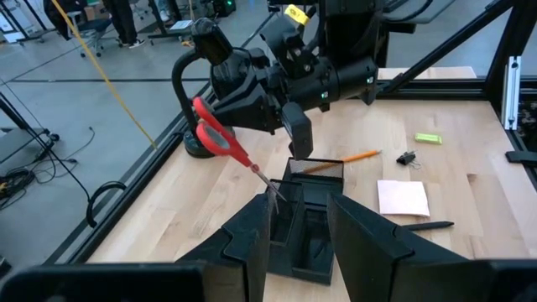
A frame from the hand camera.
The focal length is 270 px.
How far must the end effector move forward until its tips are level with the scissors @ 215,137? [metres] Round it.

0.19 metres

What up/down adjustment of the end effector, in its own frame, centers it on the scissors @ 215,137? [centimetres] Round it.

Down 3 centimetres

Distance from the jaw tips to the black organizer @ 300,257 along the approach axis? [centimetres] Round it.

24 centimetres

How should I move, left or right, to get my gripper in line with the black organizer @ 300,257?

Right

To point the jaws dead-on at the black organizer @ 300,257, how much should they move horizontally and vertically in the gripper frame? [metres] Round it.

Right 0.03 metres and down 0.23 metres

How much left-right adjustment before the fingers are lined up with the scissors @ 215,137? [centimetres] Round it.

Left 7 centimetres

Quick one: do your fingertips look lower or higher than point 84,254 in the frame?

Higher

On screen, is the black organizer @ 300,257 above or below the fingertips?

Below

